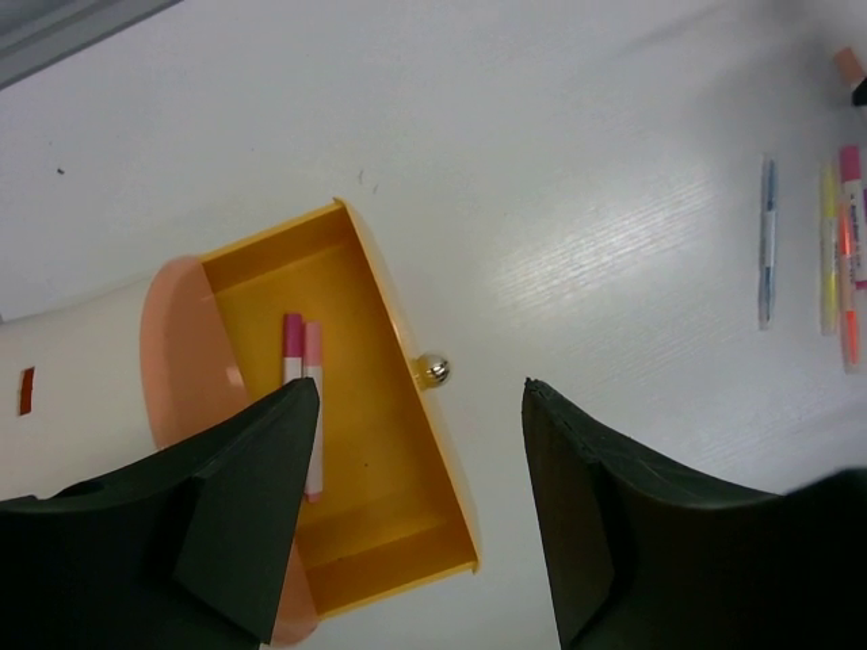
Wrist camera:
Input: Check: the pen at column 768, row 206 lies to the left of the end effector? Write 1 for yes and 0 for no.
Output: 0
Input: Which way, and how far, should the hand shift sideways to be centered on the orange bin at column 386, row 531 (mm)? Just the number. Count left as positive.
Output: 28
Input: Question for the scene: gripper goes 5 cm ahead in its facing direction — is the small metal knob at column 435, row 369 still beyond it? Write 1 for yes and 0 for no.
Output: 1
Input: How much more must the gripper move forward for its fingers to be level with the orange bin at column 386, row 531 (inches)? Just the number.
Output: 1.7
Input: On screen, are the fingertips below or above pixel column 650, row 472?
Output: above
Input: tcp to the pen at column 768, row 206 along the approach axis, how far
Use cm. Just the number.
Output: 28.7
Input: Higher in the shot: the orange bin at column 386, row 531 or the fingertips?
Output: the fingertips
